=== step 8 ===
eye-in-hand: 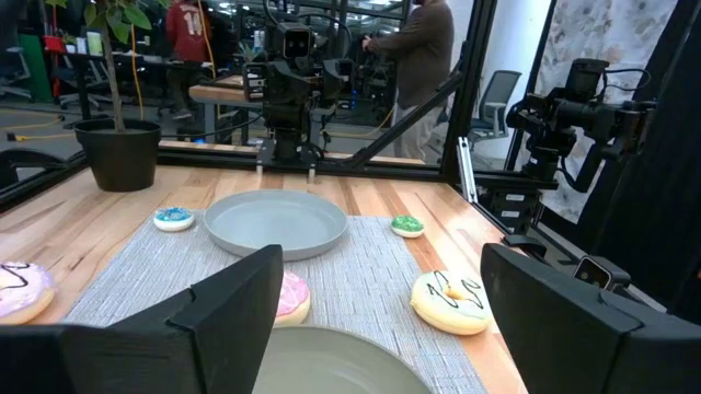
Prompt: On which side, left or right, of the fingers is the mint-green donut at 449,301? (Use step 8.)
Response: right

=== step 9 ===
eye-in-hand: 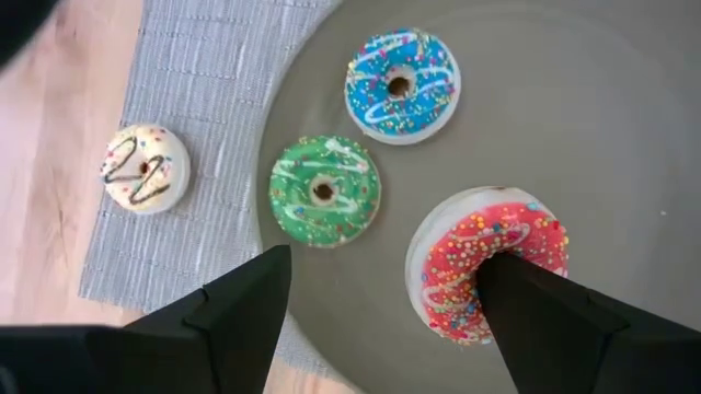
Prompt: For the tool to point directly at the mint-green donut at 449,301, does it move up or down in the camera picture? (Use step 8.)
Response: down

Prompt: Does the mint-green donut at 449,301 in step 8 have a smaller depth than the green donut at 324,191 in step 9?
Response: no

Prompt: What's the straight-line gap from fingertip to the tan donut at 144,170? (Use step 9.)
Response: approx. 14.3 centimetres

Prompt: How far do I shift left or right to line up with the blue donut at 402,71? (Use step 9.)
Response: 1.0 centimetres right

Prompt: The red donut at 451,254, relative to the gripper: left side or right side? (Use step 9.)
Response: right

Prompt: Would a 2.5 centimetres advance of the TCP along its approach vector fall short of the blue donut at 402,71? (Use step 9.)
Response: yes

